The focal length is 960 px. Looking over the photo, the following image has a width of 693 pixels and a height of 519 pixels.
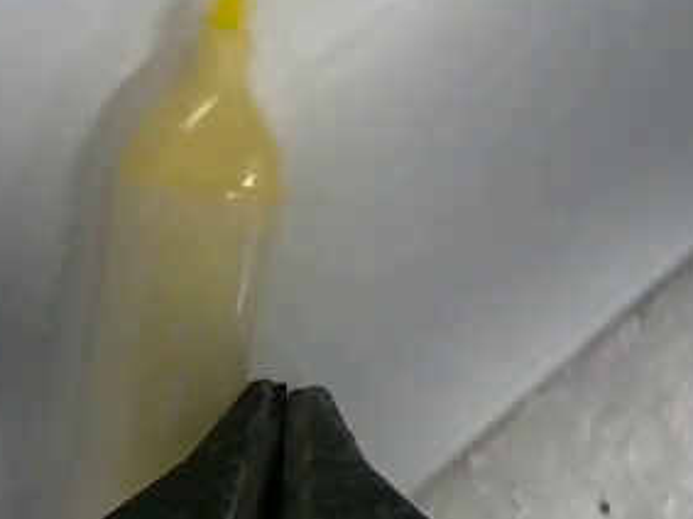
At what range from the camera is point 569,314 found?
178 mm

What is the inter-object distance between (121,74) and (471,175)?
59 mm

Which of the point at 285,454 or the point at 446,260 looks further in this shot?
the point at 446,260

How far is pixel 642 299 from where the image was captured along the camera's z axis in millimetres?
184

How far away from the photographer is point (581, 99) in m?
0.161

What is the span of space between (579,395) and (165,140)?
9.8cm

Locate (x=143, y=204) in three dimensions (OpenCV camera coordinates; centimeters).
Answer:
(-2.9, -0.8, 13.5)

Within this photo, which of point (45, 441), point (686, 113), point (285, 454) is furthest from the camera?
point (686, 113)

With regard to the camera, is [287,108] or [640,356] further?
[640,356]

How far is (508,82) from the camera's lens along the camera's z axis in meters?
0.154

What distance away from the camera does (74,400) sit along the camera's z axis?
0.473 ft

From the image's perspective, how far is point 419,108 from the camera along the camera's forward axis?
0.150 m

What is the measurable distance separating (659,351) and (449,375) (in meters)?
0.047

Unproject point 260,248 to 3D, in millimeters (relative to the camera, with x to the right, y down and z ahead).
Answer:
(-13, -2, 145)

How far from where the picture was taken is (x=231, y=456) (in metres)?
0.108

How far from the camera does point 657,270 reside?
0.182 m

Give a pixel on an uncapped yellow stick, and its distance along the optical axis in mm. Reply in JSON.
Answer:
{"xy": [189, 211], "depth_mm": 137}

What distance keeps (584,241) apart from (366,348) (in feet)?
0.146
